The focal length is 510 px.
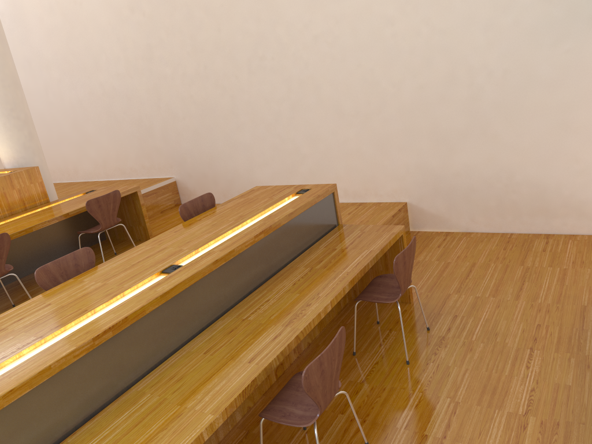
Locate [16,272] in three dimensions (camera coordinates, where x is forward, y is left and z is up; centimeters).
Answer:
(498, 271, -49)

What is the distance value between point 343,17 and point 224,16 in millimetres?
1433

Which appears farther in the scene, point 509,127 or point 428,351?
point 509,127

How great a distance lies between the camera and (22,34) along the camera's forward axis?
7380 mm

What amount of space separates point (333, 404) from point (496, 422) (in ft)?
2.80

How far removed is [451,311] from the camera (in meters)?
3.60

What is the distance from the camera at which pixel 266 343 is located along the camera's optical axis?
96.3 inches

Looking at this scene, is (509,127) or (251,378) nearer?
(251,378)

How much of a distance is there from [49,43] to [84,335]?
6.35m

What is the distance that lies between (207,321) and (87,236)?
11.3 ft

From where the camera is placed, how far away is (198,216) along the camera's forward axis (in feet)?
12.1

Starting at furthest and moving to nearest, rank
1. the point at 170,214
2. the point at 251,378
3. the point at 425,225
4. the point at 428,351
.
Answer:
1. the point at 170,214
2. the point at 425,225
3. the point at 428,351
4. the point at 251,378

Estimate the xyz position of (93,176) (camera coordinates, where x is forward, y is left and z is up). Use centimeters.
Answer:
(766, 303, 68)

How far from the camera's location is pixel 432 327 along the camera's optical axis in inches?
136

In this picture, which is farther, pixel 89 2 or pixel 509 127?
pixel 89 2

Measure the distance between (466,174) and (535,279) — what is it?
4.31 ft

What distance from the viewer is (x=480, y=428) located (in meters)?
2.51

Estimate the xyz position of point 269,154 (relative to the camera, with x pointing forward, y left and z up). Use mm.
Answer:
(5879, 308, 772)

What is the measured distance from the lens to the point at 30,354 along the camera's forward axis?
6.95ft

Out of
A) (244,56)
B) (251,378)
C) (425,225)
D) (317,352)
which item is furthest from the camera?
(244,56)

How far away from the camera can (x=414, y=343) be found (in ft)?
10.9

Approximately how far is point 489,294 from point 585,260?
905mm

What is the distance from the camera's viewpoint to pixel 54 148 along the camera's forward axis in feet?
26.0
